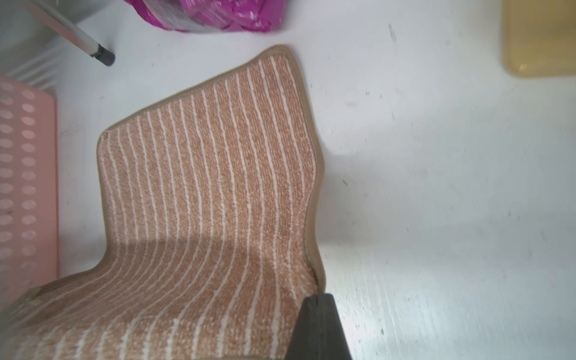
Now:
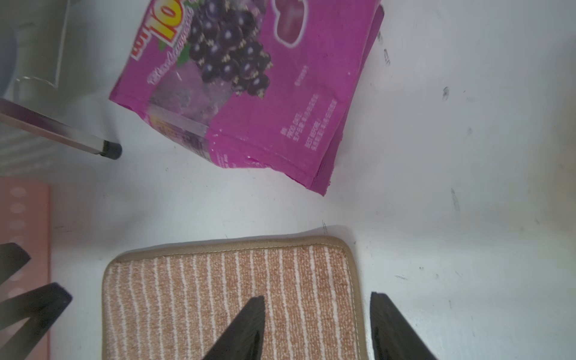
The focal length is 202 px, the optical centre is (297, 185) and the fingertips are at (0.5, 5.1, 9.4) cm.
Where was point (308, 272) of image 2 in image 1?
[260, 80]
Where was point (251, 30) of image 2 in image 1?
out of view
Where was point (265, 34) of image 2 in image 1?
out of view
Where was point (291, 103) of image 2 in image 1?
out of view
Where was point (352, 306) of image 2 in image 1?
[298, 96]
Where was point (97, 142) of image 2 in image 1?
[92, 42]
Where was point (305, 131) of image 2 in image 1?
out of view
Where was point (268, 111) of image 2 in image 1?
out of view
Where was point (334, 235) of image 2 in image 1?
[278, 45]
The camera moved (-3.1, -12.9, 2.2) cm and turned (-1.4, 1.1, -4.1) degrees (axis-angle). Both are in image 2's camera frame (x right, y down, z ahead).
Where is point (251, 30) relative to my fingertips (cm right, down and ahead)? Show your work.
Match in image 1: out of view, so can't triangulate
Estimated depth ≈ 13.4 cm
Right of the camera ≈ -3.1 cm
Down from the camera ≈ -9.7 cm
From the fingertips = (right, down, depth) - fingertips = (-3.1, -9.7, 13.4) - (0.5, 5.1, 9.4) = (-3.6, -14.8, 4.0) cm
Between the fingers? no
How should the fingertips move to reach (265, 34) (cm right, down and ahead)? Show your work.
Match in image 1: out of view, so can't triangulate
Estimated depth ≈ 13.3 cm
Right of the camera ≈ -2.2 cm
Down from the camera ≈ -9.4 cm
From the fingertips = (right, down, depth) - fingertips = (-2.2, -9.4, 13.3) - (0.5, 5.1, 9.4) = (-2.7, -14.5, 3.9) cm
Between the fingers? no
